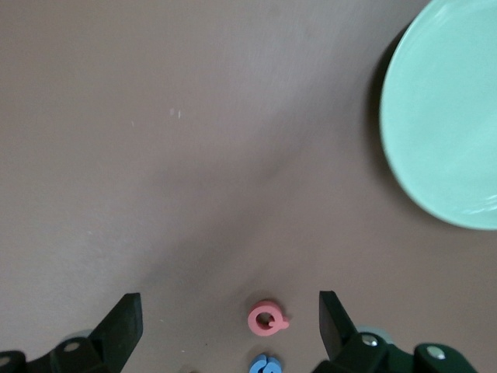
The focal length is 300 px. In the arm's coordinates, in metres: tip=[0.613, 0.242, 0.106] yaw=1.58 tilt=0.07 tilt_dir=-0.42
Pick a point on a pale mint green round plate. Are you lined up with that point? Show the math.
Pale mint green round plate: at (439, 96)
Where the gripper would land: (240, 232)
Gap right in the picture ≈ 0.166 m
Gap up in the picture ≈ 0.116 m
Picture right, in the arm's axes = (cos(yaw), sin(yaw)) = (cos(1.58), sin(1.58)) = (-0.009, 1.000)
Picture up, in the arm's axes = (-sin(yaw), cos(yaw)) = (-1.000, -0.009)
Move = gap right × picture right + gap up × picture up = 0.166 × (-0.009, 1.000) + 0.116 × (-1.000, -0.009) = (-0.117, 0.165) m
New position = tip + move = (0.613, 0.242) + (-0.117, 0.165) = (0.496, 0.407) m
Length of the move = √((-0.117)² + 0.165²) = 0.202 m
Lined up (within 0.02 m)? 0.202 ≥ 0.02, so no
